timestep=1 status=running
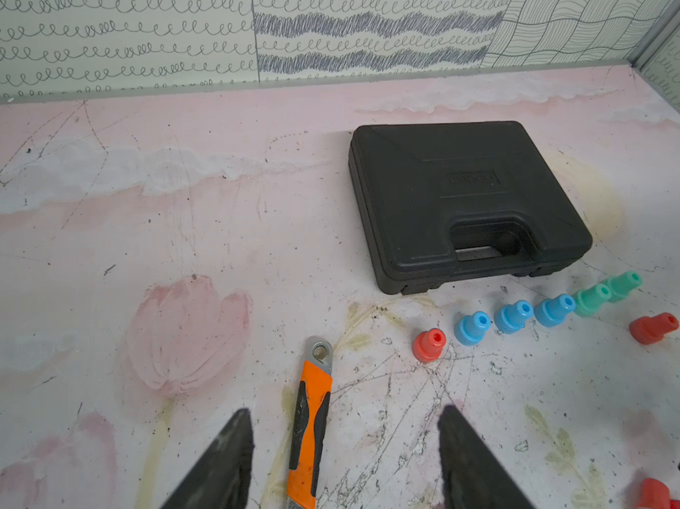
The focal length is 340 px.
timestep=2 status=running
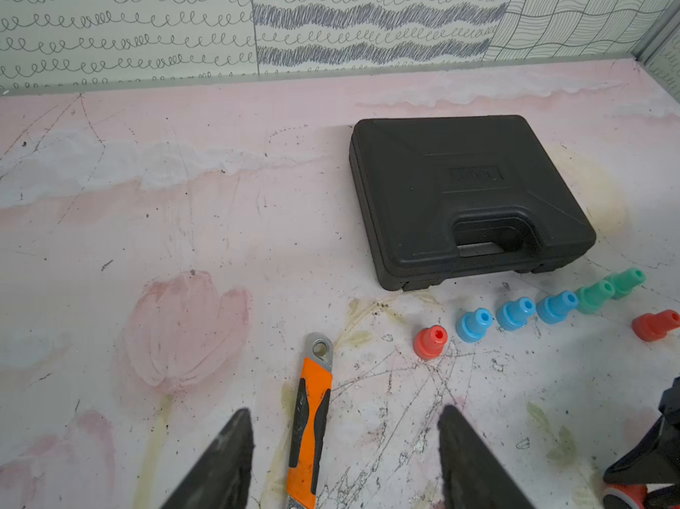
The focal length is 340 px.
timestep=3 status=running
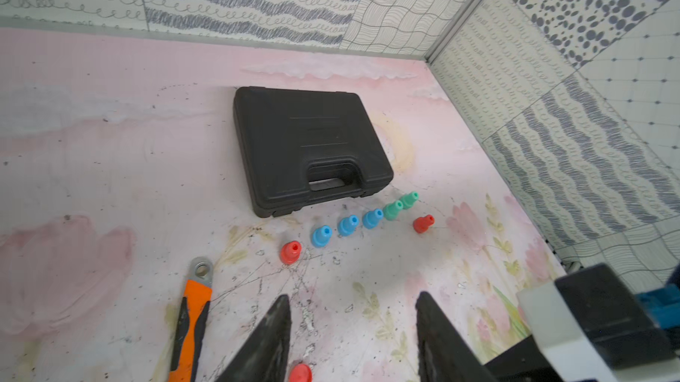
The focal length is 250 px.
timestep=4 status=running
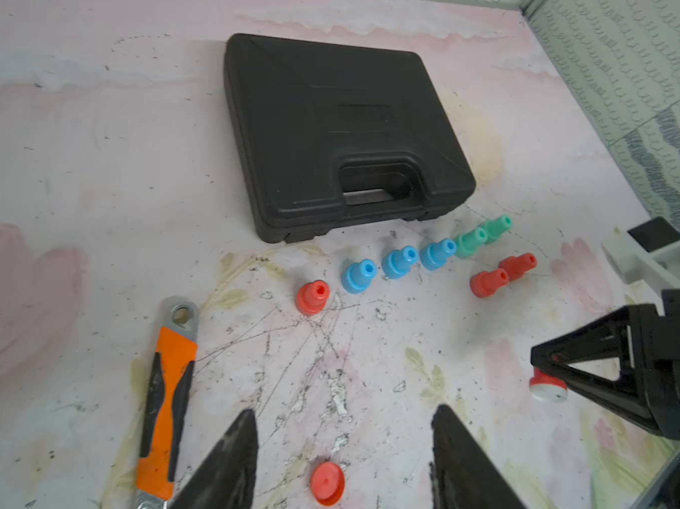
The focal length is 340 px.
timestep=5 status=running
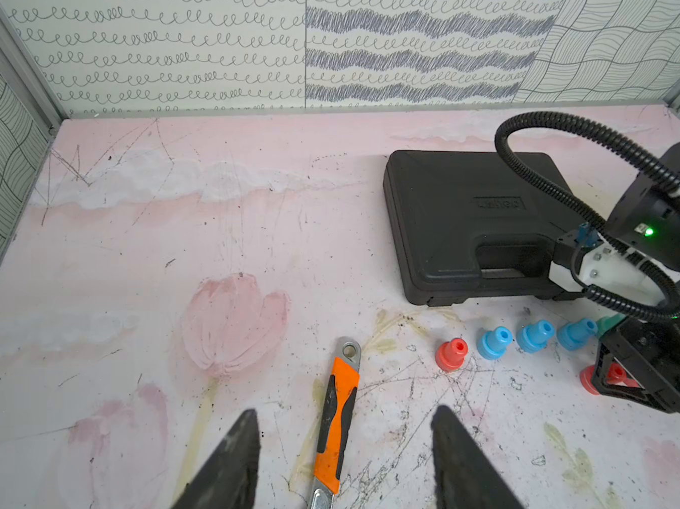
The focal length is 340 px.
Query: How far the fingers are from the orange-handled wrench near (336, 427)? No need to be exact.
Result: 233 millimeters
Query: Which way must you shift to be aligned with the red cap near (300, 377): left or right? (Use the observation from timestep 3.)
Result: left
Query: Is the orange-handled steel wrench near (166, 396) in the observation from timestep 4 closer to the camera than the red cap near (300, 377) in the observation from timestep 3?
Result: yes
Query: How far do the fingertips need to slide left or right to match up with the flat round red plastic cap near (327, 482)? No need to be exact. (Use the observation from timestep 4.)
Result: left: 14 millimeters
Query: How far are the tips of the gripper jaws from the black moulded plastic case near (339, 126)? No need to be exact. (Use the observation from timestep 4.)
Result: 267 millimeters
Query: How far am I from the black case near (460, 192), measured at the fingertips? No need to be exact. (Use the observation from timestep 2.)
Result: 300 millimeters
